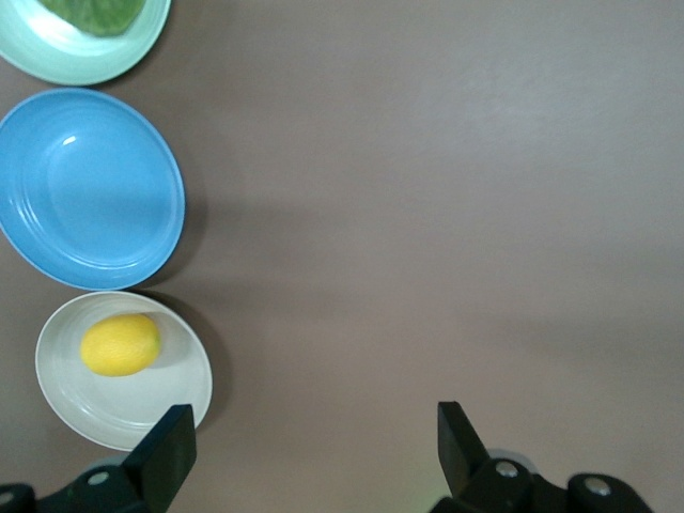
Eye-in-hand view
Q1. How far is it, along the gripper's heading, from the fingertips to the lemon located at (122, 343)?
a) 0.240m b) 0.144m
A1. a

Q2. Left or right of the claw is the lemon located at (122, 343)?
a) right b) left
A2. b

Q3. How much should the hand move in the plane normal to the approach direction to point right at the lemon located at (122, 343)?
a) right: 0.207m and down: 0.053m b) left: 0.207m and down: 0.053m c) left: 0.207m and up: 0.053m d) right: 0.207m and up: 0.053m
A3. b

